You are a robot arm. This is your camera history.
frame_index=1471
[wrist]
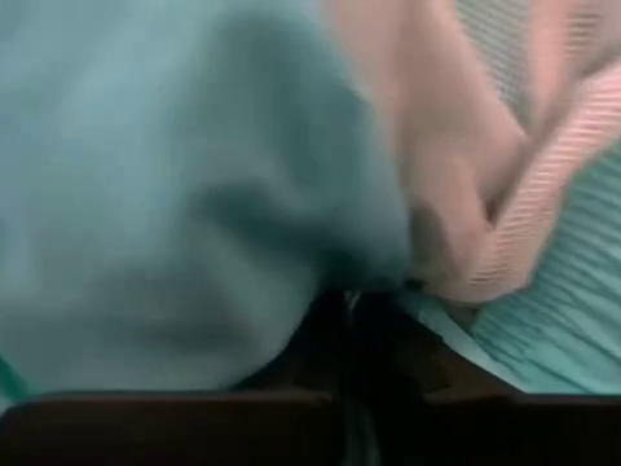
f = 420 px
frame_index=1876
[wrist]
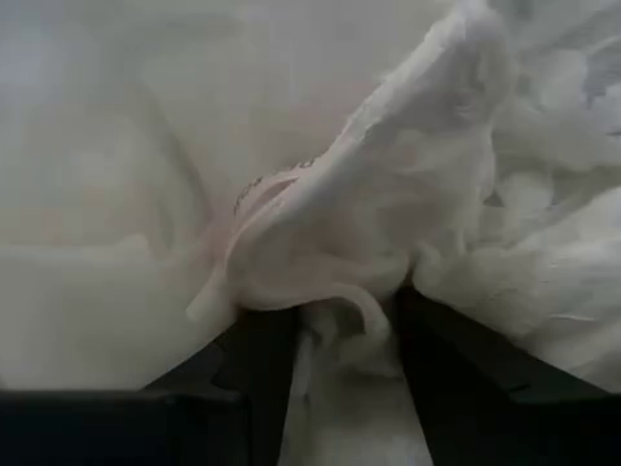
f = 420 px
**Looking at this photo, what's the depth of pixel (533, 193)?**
11.6 centimeters

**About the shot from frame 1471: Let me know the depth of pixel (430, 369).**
6.4 centimeters

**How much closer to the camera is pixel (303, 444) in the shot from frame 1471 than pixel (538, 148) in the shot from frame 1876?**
8.1 centimeters

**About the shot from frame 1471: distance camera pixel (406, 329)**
7.9 centimeters

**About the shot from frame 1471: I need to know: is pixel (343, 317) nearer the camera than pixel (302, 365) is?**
no

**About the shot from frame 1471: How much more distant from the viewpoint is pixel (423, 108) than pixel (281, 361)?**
4.7 centimeters

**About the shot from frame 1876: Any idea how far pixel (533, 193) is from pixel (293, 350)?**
7.9 centimeters

